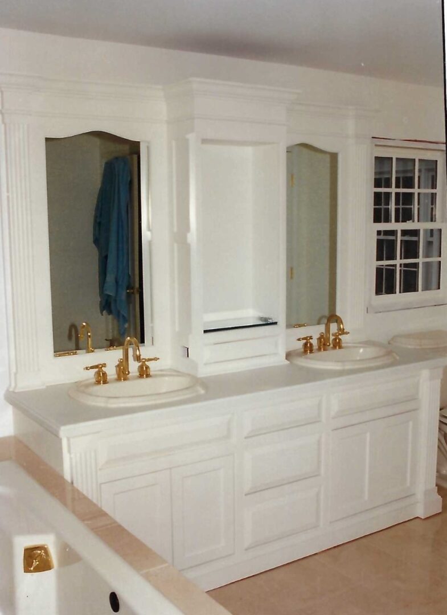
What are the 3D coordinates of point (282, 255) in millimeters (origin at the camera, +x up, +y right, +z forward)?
(214, 243, 2859)

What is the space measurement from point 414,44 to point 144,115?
3.51 ft

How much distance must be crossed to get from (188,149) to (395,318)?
1.54 m

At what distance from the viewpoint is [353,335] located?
10.9ft

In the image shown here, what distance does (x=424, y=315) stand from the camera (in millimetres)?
3672

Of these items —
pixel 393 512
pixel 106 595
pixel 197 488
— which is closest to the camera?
pixel 106 595

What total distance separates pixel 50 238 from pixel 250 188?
0.89 meters

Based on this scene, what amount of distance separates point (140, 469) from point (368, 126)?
6.29 ft

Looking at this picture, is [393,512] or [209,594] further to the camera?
[393,512]

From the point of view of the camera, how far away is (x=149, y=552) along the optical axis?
5.94 ft

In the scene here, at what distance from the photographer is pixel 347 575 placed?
2.61 metres

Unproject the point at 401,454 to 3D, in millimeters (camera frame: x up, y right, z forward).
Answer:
(-643, 779, 3010)

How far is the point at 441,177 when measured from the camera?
367 centimetres

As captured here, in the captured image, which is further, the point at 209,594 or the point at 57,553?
the point at 209,594

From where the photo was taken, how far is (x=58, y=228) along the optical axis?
2.53 metres

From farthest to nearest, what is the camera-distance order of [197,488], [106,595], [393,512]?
[393,512]
[197,488]
[106,595]

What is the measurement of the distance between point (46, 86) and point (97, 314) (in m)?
0.84

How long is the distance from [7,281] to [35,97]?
646 mm

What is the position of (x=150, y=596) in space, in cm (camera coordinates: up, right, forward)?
(-67, -17, 160)

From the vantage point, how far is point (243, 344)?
279cm

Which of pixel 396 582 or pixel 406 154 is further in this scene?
pixel 406 154

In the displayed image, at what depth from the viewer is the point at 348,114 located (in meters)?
3.15

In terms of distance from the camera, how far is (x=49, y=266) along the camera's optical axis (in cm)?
251
